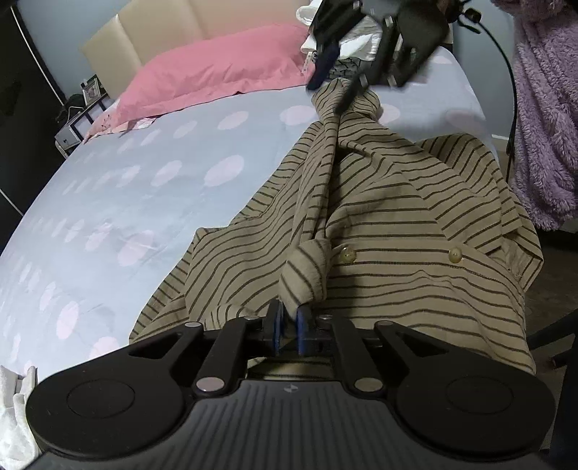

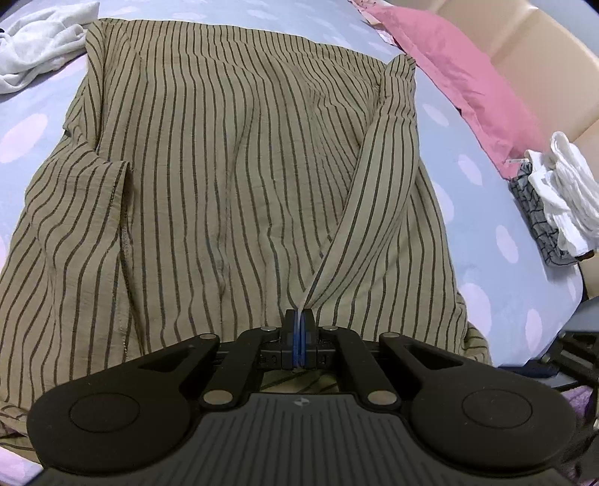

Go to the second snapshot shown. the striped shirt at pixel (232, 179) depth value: 22.2 centimeters
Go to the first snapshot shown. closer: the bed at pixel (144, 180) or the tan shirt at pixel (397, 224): the tan shirt
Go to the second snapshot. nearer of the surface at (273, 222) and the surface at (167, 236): the surface at (167, 236)
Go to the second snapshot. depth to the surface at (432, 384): 6.4 centimeters
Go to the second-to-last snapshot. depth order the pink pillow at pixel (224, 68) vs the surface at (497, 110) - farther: the surface at (497, 110)
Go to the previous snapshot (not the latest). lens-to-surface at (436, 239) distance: 20.8 centimeters
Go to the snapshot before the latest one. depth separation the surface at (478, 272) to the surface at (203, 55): 46.9 centimeters
